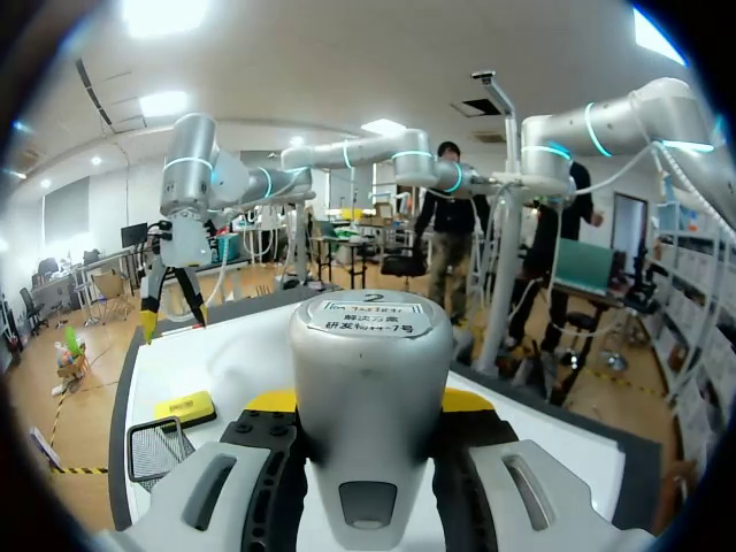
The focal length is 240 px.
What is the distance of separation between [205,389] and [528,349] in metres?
1.999

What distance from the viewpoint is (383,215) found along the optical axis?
4379mm

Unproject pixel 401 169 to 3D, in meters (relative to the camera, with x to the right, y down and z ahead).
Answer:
(0.083, -0.344, 0.668)

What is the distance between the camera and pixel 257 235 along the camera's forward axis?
4289mm

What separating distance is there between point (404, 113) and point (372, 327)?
13.218 ft

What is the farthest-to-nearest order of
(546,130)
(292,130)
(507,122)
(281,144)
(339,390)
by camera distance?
(281,144)
(292,130)
(507,122)
(546,130)
(339,390)

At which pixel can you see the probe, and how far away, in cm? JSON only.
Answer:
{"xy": [368, 367], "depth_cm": 6.0}

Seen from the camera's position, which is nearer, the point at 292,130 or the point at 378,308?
the point at 378,308

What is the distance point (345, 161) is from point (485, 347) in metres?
1.036

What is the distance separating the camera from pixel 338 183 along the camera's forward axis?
4.899m

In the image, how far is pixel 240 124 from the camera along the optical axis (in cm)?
288.8

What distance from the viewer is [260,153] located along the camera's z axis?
423.8cm

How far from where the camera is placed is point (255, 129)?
3191 mm

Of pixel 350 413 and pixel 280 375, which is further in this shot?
pixel 280 375

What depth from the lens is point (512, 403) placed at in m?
0.329

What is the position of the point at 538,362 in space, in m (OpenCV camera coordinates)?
(0.790, 0.375, 0.932)

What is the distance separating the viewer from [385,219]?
14.136ft

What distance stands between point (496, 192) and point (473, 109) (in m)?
2.851
